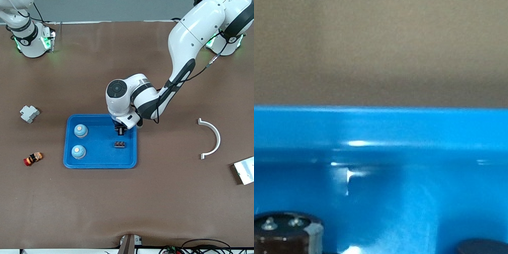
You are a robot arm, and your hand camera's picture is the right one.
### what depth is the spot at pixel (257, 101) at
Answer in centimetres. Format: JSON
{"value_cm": 14.8}

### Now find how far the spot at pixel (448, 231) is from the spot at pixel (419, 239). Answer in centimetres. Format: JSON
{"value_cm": 1.3}

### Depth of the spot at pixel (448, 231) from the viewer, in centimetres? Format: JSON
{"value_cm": 16.8}

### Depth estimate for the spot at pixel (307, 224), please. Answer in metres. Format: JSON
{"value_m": 0.139}

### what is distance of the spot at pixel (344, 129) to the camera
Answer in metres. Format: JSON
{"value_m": 0.124}

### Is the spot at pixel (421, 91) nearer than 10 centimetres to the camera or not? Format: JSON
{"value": false}

